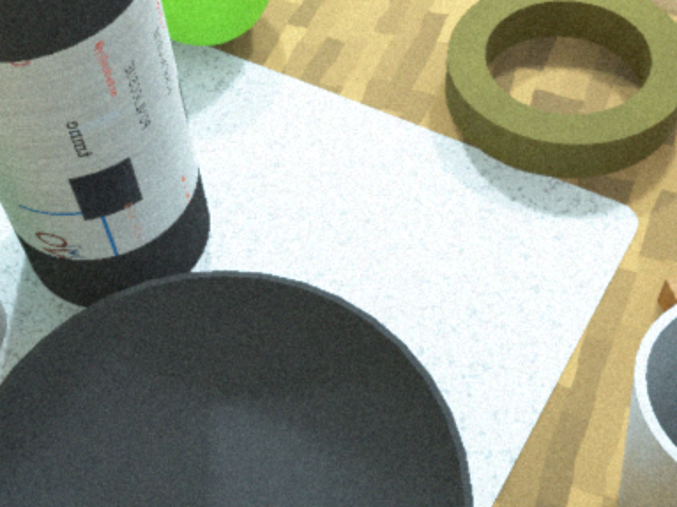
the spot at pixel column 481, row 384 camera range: 42 centimetres
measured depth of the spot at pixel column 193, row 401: 42 centimetres
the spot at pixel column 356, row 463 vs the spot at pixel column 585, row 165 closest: the spot at pixel column 356, row 463
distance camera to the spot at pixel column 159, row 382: 42 centimetres
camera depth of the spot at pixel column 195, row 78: 53 centimetres
